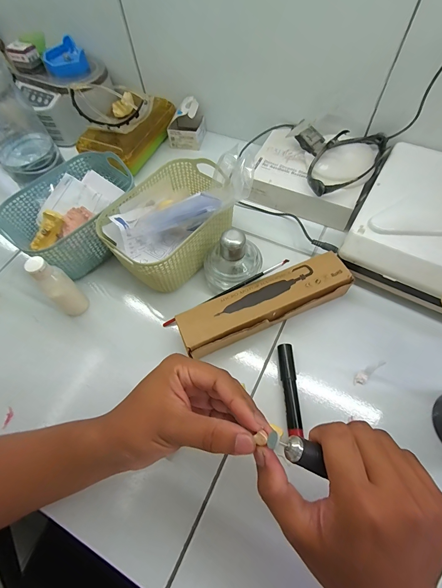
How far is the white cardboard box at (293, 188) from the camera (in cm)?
45.2
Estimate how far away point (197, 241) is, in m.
0.351
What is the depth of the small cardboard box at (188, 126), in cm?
52.4
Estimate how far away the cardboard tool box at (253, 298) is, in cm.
35.8
